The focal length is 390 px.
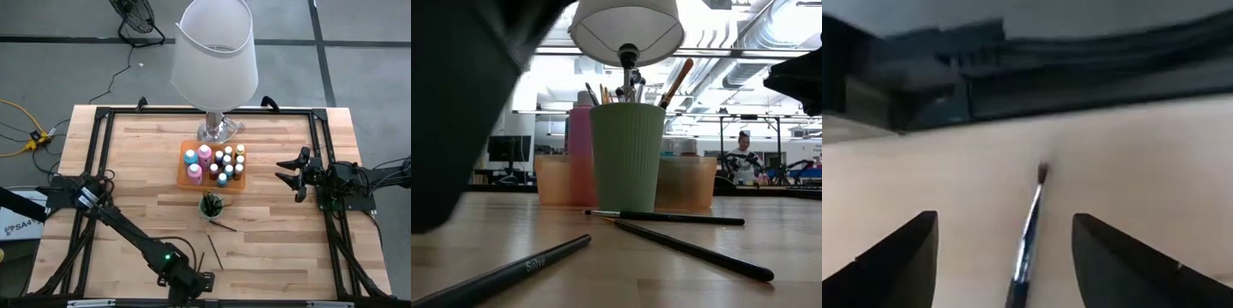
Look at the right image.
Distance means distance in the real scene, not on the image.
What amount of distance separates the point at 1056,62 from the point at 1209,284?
0.08 m

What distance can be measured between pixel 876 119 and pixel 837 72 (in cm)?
2.4

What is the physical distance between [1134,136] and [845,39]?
0.09 m

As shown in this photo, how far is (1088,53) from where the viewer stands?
0.12m

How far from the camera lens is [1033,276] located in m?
0.13

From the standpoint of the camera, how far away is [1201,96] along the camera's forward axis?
121 millimetres

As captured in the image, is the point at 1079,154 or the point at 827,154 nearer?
the point at 1079,154

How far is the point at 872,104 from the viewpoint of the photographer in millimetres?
115

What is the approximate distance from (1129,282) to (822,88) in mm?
83

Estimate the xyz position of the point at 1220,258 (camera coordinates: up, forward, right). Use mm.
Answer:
(-30, 118, 54)

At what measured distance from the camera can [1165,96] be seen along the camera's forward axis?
122 mm

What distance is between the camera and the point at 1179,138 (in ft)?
0.39

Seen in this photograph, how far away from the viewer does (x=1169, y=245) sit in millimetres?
120

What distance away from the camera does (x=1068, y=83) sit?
12.7 centimetres

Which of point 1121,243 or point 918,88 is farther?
point 918,88

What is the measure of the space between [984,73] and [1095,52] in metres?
0.03

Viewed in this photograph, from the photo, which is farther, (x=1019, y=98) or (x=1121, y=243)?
(x=1019, y=98)

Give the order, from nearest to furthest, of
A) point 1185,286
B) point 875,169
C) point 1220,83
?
point 1185,286 → point 1220,83 → point 875,169

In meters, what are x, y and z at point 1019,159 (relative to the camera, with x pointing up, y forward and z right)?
(-0.002, 0.130, -0.003)

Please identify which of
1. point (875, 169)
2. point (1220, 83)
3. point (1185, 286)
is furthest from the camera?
point (875, 169)

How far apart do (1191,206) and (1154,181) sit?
1.2 cm

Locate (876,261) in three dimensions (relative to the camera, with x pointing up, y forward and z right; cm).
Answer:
(-2.1, 7.2, -2.9)

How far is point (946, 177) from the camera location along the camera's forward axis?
13.7 cm
